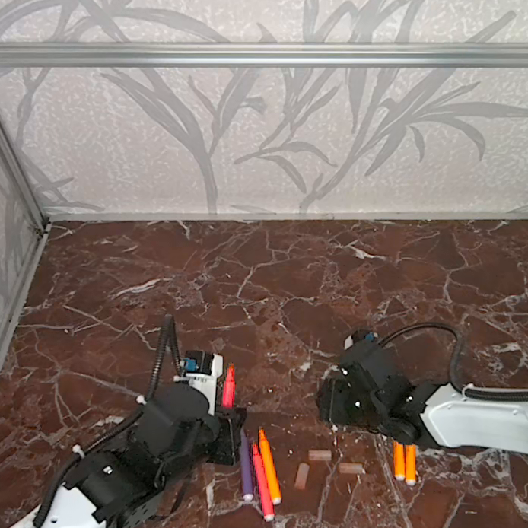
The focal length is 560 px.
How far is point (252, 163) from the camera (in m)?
1.176
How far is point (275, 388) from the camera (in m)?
0.975
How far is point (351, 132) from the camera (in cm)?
112.1
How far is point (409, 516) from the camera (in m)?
0.842
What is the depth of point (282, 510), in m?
0.845
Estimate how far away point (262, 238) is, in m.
1.204
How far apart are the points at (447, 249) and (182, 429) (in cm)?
76.8
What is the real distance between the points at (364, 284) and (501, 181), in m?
0.395
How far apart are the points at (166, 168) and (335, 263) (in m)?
0.408
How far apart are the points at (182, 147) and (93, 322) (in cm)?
39.0
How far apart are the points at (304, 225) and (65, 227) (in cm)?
52.5
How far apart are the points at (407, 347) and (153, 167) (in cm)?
63.3
